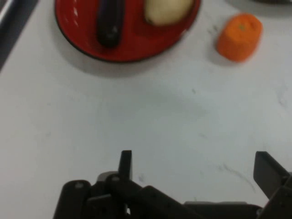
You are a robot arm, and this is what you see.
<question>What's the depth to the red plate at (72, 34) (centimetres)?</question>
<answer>43.2</answer>
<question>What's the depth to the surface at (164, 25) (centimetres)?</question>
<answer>44.3</answer>
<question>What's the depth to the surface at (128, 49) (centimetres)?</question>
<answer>43.7</answer>
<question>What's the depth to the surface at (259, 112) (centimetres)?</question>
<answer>39.0</answer>
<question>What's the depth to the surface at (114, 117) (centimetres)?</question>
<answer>40.3</answer>
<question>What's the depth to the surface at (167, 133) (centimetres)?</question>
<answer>38.5</answer>
